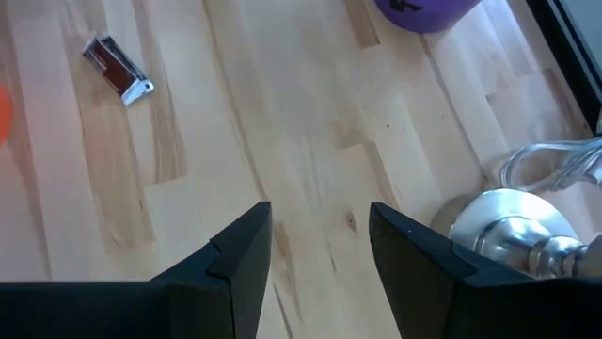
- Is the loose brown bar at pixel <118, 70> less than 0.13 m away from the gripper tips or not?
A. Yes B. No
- B.
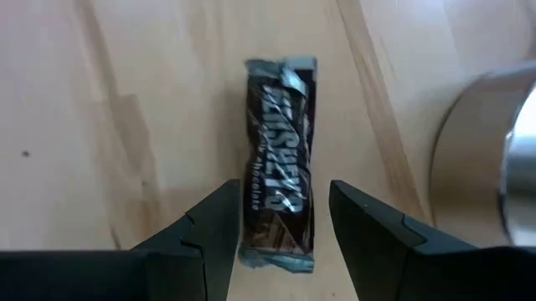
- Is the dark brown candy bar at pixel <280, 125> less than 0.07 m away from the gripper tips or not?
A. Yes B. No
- A.
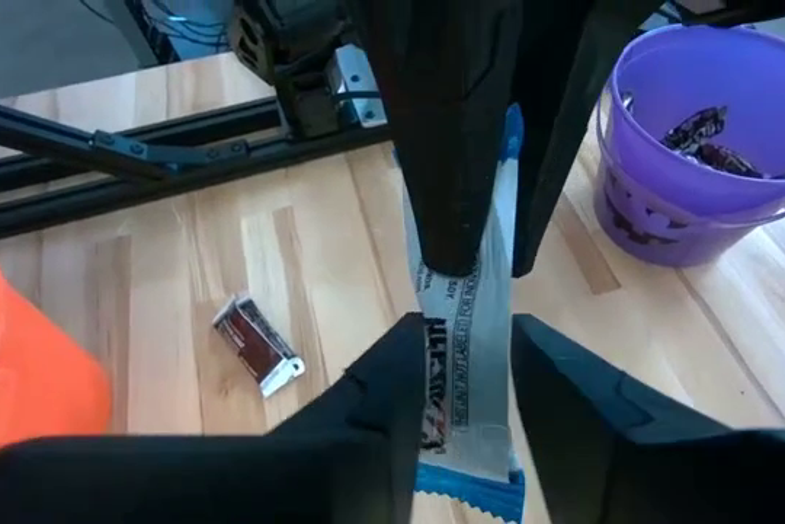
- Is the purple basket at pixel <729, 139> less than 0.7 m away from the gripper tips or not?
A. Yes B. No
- A.
